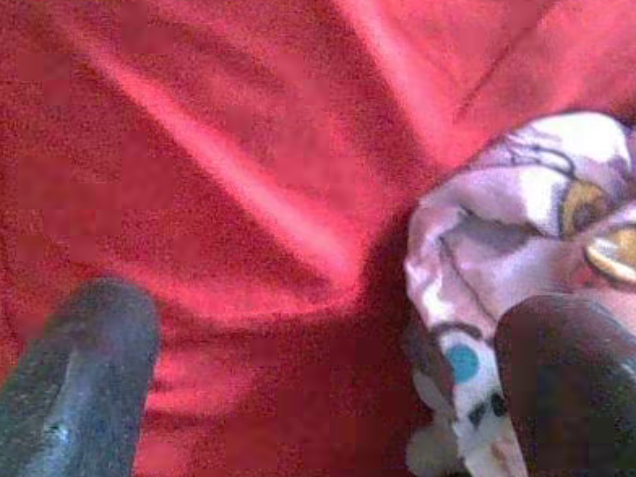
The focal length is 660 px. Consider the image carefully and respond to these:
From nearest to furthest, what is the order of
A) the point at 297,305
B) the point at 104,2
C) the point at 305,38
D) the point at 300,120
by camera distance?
the point at 104,2
the point at 305,38
the point at 300,120
the point at 297,305

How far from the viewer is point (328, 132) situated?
1.039ft

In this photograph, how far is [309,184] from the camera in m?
0.344

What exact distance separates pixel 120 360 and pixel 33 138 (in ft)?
0.659

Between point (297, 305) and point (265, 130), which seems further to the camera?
point (297, 305)

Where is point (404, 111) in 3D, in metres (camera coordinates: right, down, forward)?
(0.043, -0.064, 0.337)

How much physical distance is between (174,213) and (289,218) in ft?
0.235

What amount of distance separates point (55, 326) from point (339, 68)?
22.4cm

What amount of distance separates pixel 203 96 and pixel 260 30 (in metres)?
0.034

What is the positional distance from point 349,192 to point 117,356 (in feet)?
1.010

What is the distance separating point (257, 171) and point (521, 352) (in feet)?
0.737

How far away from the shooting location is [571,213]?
1.502 ft

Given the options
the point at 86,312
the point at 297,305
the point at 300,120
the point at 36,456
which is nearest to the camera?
the point at 36,456

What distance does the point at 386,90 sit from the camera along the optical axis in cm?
31.2

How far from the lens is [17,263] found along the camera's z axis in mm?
305

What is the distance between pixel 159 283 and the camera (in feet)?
1.108

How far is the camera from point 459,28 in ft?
1.032

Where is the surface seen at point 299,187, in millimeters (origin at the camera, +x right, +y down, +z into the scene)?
(-11, -26, 341)

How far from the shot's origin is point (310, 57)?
0.877ft

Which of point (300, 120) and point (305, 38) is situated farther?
point (300, 120)

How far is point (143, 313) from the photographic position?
0.094 metres

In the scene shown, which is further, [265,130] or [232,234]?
[232,234]

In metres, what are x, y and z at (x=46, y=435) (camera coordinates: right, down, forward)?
(-0.026, 0.019, 0.060)
